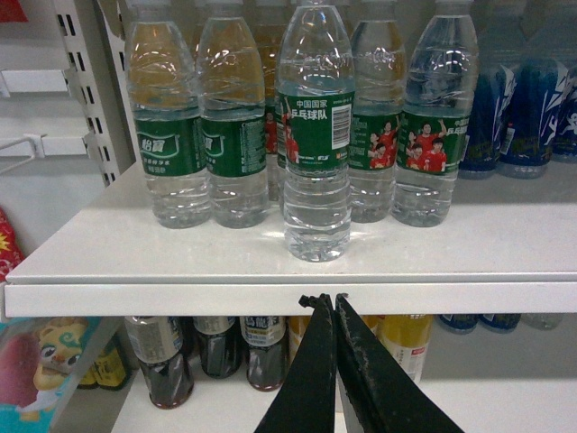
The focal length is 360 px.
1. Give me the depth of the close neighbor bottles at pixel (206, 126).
about 332mm
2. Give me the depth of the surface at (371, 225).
about 387mm
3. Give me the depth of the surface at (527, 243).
about 355mm
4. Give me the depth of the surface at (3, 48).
about 523mm
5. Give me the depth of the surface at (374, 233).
about 372mm
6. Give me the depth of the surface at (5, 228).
about 655mm
